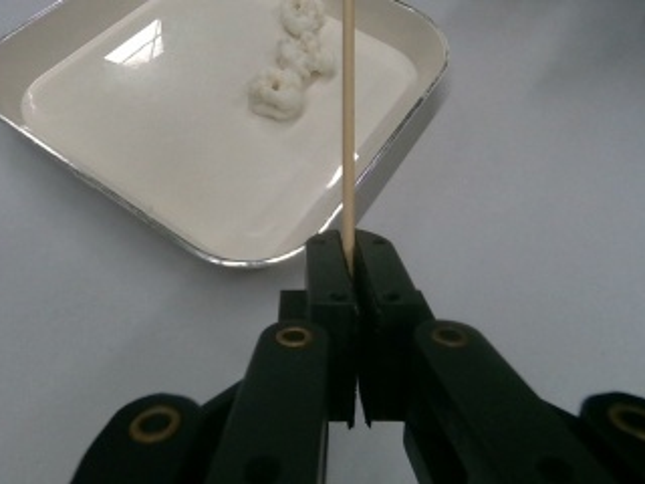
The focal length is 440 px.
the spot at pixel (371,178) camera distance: 17.7 centimeters
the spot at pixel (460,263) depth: 16.4 centimeters
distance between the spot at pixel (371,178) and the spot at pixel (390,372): 11.3 centimeters
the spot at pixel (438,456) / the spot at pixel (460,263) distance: 10.6 centimeters
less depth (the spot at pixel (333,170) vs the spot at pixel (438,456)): the spot at pixel (438,456)
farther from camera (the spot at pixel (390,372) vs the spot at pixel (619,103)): the spot at pixel (619,103)
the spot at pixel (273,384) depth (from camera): 6.0 centimeters
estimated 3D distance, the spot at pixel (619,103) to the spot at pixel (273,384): 22.9 centimeters
